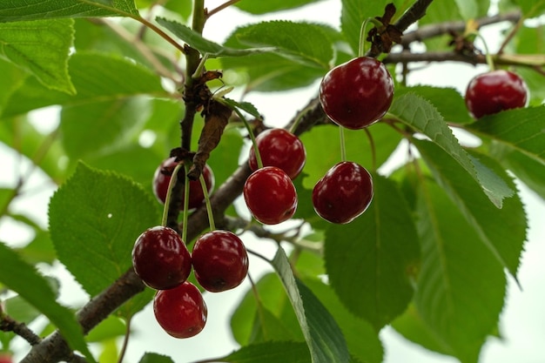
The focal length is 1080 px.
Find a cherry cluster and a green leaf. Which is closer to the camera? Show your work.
Cherry cluster: pixel (178, 263), depth ≈ 33.6 cm
Green leaf: pixel (375, 258), depth ≈ 45.5 cm
Compare the depths: 33.6 < 45.5
Closer: cherry cluster
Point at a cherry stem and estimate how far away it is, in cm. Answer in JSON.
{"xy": [185, 203], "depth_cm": 35.9}
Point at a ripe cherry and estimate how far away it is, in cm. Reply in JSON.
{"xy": [357, 92], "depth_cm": 33.3}
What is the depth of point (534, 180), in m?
0.408
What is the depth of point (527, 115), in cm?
39.4
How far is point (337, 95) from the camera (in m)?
0.337
